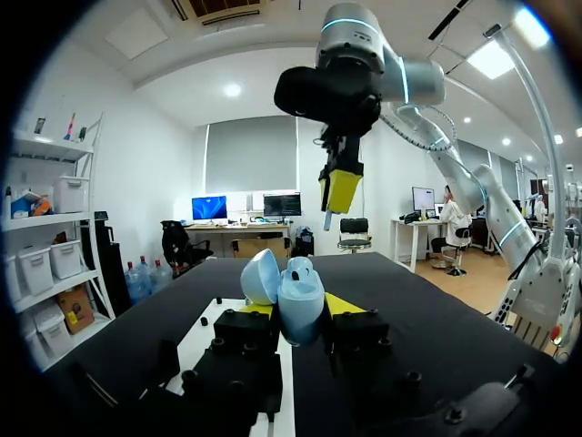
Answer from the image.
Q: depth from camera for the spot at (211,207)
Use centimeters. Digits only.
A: 256.6
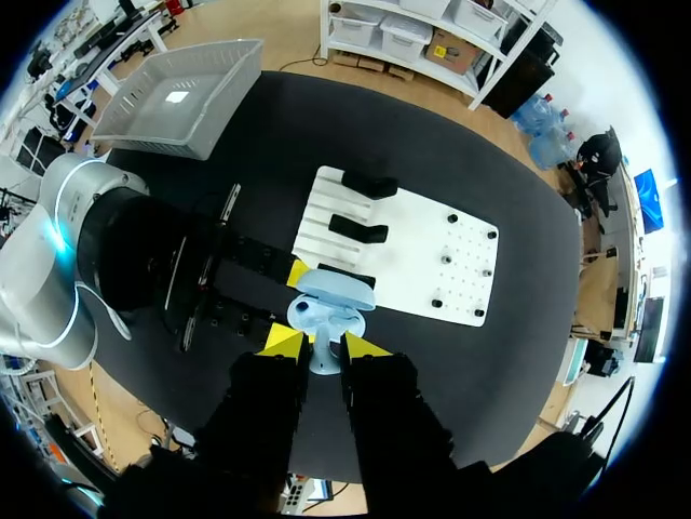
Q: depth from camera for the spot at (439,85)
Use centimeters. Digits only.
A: 122.6
